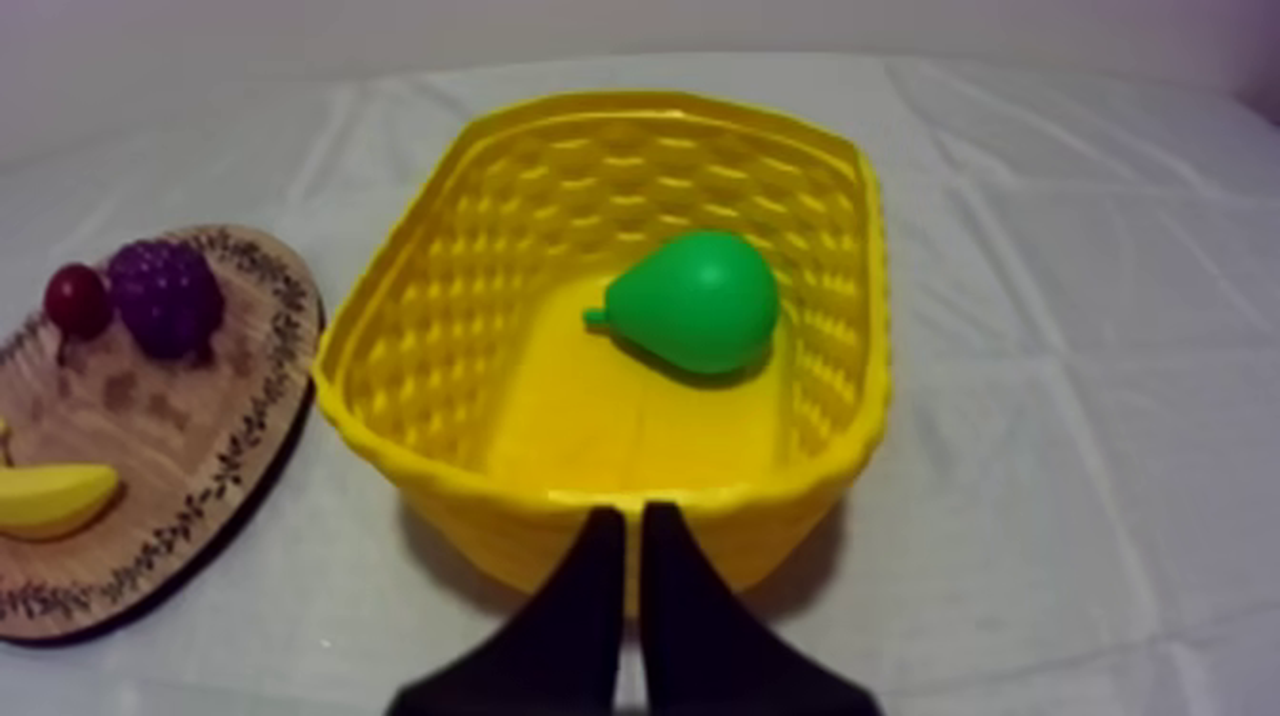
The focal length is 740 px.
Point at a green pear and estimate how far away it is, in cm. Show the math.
Pixel: (698, 299)
Endpoints: (633, 266), (773, 336)
Size in the image = sqrt((773 - 633)^2 + (336 - 266)^2) = 157 px
Real size: about 7.1 cm
Distance = focal length * real size / size in the image = 740 * 7.1 / 157 = 33.5 cm
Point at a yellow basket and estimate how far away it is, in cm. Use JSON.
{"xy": [400, 362], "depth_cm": 26.6}
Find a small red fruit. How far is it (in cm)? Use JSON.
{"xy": [77, 299], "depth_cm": 35.9}
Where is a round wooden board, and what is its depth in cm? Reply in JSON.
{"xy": [229, 448], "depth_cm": 31.0}
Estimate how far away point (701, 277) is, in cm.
32.0
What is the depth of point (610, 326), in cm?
35.0
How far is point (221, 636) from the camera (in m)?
0.26
